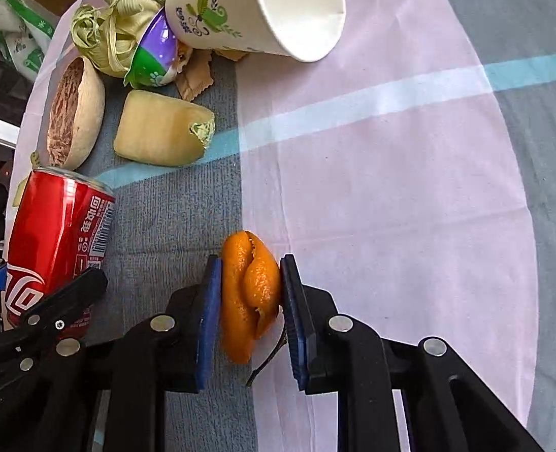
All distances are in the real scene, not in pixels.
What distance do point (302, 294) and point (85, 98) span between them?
0.597ft

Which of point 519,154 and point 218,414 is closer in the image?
point 519,154

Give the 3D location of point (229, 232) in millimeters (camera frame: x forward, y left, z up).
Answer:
(155, 24, -4)

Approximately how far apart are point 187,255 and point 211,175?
4.5 centimetres

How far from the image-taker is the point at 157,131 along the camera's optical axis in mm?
166

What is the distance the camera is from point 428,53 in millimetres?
123

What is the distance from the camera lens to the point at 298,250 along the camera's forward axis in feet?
0.459

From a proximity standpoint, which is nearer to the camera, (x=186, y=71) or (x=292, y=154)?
(x=292, y=154)

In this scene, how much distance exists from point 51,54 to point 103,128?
0.909ft

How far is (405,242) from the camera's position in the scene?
0.399 feet

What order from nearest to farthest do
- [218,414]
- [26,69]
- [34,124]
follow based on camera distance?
[218,414] → [34,124] → [26,69]

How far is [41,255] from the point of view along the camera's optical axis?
0.444 feet

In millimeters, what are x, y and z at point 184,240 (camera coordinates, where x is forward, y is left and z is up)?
(166, 51, -9)

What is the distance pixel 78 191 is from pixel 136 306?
0.078m

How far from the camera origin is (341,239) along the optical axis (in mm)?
133

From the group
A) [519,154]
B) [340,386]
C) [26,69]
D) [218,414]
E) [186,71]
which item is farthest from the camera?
[26,69]

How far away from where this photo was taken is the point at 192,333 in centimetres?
7.8

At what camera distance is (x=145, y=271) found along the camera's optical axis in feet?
0.574

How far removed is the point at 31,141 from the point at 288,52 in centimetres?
35.2

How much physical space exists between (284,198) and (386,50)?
9.1 centimetres

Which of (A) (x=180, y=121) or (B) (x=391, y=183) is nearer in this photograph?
(B) (x=391, y=183)

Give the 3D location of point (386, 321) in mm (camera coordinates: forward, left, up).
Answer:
(121, -45, -40)

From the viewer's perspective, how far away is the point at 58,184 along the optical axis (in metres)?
0.141
